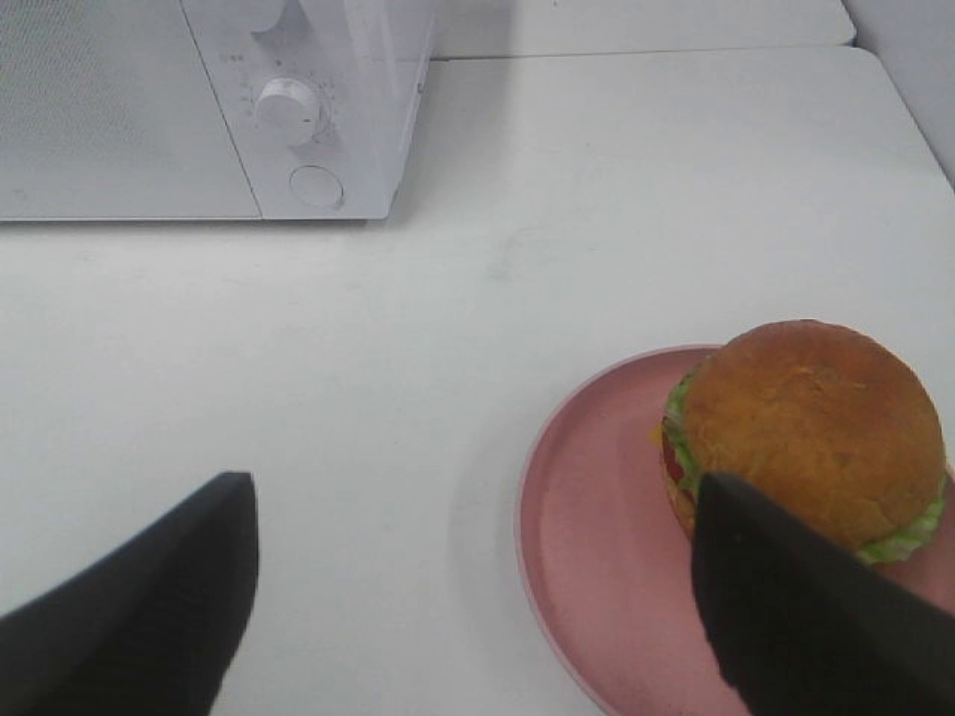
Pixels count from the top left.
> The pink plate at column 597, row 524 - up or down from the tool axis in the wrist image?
down
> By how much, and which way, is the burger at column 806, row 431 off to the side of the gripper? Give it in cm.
13.0 centimetres to the right
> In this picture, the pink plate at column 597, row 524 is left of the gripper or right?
right
